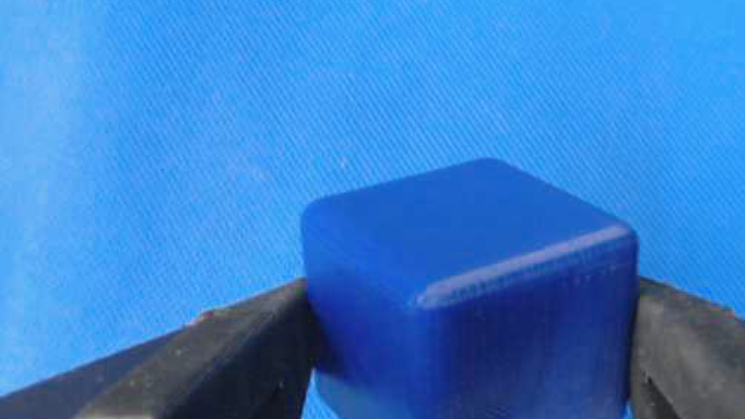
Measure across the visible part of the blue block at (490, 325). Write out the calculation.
True size: about 5.0 cm
Endpoints: (320, 367), (636, 290)
Apparent size = sqrt((636 - 320)^2 + (367 - 290)^2) = 325 px
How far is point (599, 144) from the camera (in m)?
0.233
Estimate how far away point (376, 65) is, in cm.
23.1
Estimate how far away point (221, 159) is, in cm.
22.2
